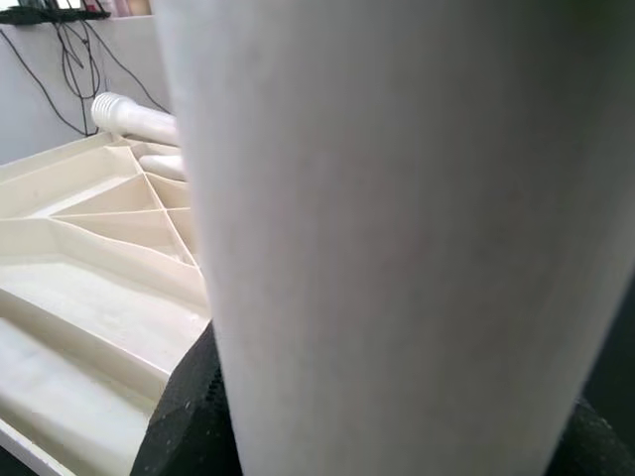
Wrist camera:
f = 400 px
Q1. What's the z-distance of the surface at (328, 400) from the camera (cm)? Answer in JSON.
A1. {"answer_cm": 5.5}

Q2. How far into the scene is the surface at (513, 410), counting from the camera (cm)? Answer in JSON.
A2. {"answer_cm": 5.7}

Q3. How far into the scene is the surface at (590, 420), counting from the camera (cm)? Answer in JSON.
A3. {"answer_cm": 6.4}

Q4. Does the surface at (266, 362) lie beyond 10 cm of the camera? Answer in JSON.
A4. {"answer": false}

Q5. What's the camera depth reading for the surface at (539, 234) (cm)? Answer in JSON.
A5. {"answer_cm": 4.6}

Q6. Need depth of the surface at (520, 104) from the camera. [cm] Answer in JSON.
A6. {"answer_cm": 4.0}

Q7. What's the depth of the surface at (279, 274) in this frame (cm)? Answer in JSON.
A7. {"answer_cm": 4.9}

